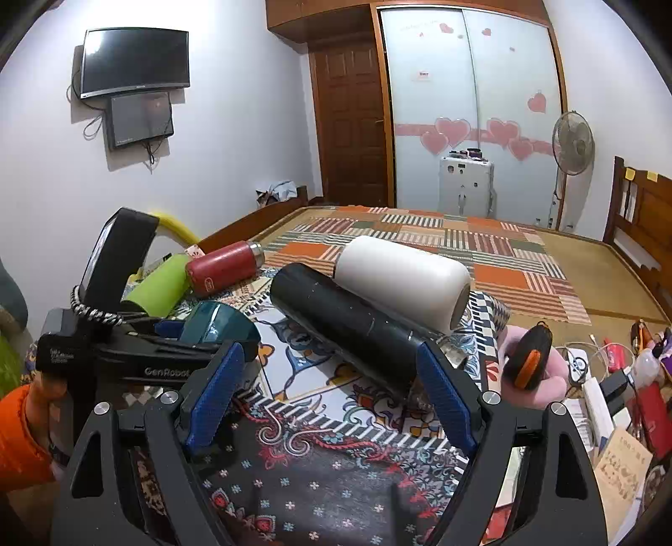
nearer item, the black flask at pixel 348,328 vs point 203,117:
black flask at pixel 348,328
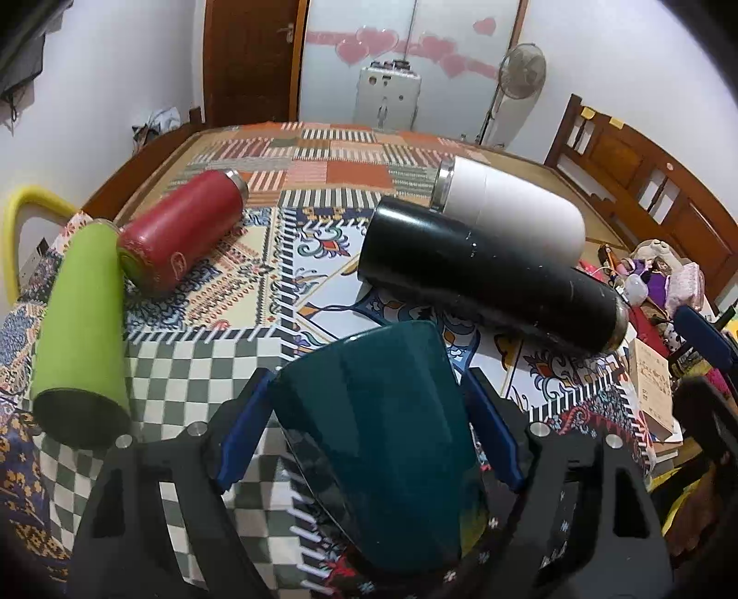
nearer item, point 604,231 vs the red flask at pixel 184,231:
red flask at pixel 184,231
